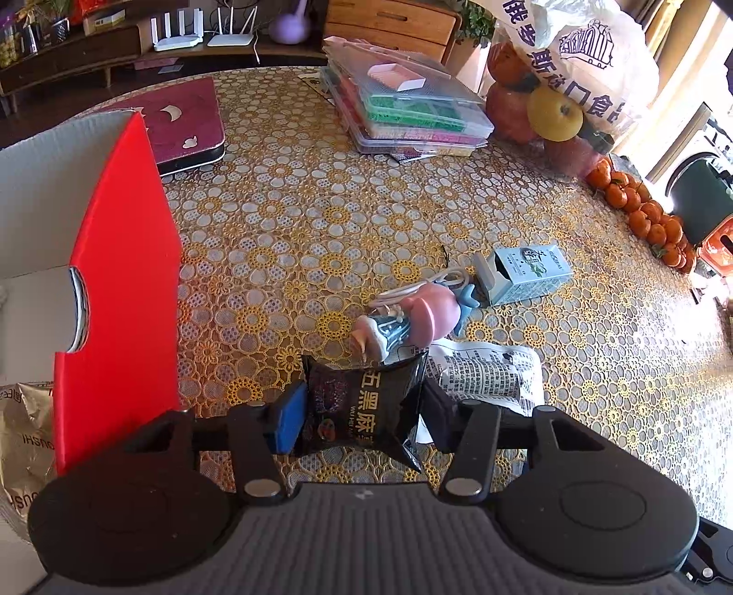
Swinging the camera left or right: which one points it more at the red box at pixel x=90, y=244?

left

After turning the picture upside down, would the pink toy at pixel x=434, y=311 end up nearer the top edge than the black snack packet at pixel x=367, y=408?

no

